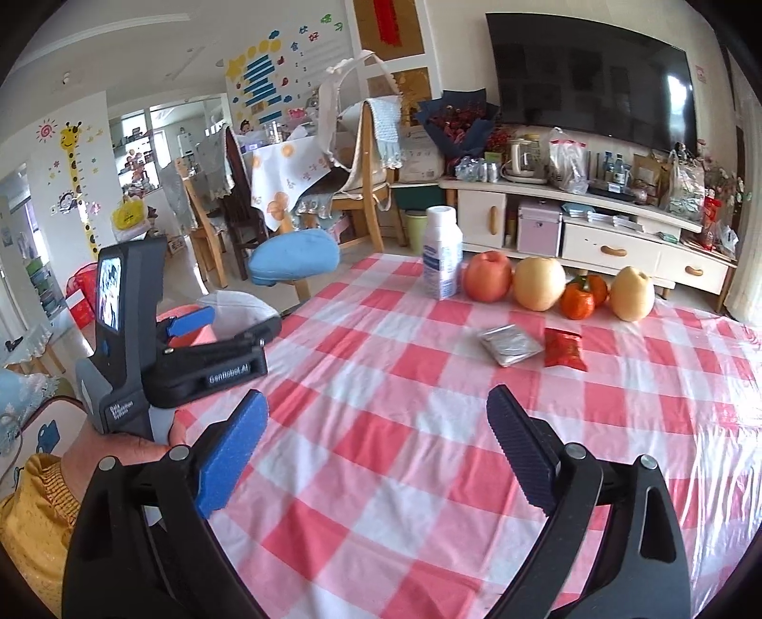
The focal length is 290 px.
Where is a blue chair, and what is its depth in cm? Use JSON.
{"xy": [295, 256], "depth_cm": 78.3}
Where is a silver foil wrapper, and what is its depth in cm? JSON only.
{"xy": [509, 344], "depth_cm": 32.1}
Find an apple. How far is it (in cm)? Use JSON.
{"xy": [488, 276], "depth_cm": 38.9}
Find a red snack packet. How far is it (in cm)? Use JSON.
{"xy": [565, 349], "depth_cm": 28.1}
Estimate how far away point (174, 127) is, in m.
3.083
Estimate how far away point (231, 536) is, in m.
0.171
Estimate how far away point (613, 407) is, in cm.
22.3
